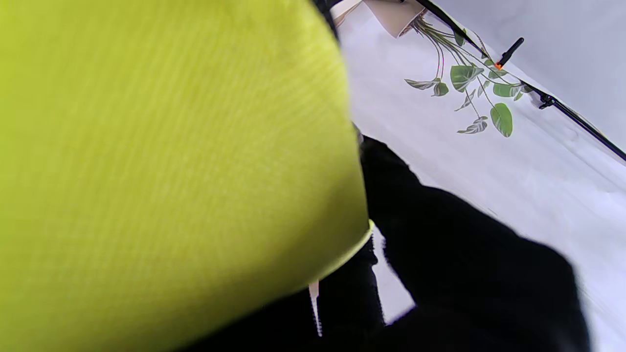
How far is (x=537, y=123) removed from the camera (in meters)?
0.738

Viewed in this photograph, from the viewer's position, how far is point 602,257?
56.7 cm

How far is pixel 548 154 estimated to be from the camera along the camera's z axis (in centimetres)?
69.4

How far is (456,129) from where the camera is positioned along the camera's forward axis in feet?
2.256

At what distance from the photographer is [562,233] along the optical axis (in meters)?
0.584

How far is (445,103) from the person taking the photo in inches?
28.53

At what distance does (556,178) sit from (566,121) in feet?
0.710

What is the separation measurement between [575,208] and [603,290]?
0.184 m

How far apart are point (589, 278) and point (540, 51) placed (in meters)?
0.596

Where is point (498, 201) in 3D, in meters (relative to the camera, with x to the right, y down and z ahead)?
(0.446, 0.060, 0.599)

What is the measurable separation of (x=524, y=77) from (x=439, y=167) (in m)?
0.452

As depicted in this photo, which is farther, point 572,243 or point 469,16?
point 469,16

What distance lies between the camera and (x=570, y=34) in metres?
0.675

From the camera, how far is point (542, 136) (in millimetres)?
719

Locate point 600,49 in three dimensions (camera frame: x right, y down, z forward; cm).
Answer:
(75.4, -31.7, 65.5)

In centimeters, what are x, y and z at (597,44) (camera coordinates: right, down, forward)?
(74.5, -32.9, 65.3)

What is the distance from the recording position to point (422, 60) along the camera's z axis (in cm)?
77.2

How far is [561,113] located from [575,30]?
0.220m

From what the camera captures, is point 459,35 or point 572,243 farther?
point 459,35

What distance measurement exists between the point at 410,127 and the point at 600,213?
494 millimetres
